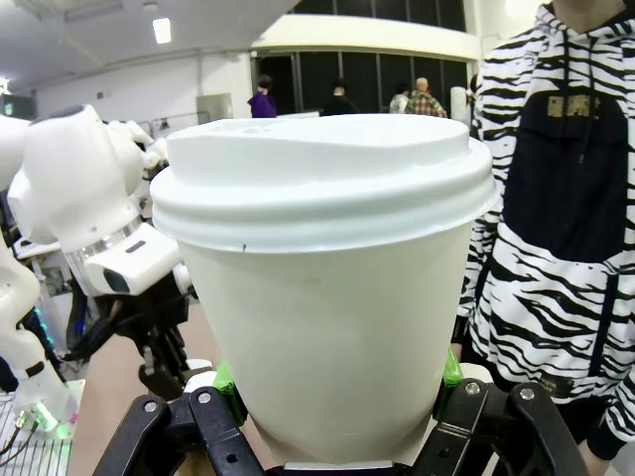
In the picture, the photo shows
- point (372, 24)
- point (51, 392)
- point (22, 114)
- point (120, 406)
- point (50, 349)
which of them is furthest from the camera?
point (372, 24)

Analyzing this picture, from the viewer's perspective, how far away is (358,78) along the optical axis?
19.617 ft

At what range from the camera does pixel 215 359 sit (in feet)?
2.489

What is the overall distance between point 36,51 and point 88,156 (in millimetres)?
4402

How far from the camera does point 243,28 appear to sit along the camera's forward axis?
4.266 meters

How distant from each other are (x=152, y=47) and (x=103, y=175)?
546.7 centimetres

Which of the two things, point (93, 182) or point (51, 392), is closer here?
point (93, 182)

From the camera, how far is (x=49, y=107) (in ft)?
15.281

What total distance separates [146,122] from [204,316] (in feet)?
18.308

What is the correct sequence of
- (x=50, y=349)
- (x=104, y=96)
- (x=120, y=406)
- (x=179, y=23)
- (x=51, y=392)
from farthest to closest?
(x=104, y=96), (x=179, y=23), (x=50, y=349), (x=51, y=392), (x=120, y=406)

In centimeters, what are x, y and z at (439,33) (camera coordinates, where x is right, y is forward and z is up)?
(238.3, 595.1, 416.8)

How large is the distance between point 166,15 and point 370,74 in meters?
3.940

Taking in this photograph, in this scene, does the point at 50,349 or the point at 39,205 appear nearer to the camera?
the point at 39,205

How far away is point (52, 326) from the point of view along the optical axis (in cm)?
187.3

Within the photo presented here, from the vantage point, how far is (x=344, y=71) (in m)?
5.881

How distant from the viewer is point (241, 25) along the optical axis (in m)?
4.110

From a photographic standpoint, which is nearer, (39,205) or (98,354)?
(39,205)

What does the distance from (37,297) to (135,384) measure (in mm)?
349

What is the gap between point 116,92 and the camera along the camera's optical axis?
5.051m

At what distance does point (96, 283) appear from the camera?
28.6 cm

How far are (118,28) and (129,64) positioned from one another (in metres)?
2.189

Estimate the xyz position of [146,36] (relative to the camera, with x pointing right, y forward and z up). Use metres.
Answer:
(-2.199, 3.734, 2.700)

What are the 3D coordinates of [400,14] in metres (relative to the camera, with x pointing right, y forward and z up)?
(1.551, 5.671, 4.330)
